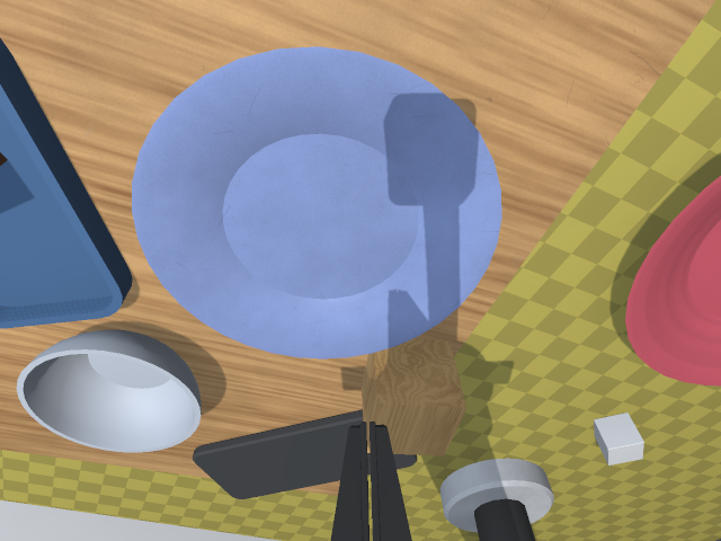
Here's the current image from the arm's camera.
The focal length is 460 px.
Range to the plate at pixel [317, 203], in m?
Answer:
0.209 metres
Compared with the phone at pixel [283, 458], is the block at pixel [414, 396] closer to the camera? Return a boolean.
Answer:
true
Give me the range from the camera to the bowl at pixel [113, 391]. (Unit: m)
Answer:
0.284 metres
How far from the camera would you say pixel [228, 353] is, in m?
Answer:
0.276 metres
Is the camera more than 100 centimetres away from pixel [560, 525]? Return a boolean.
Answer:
false
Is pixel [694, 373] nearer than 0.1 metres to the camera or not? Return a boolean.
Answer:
false
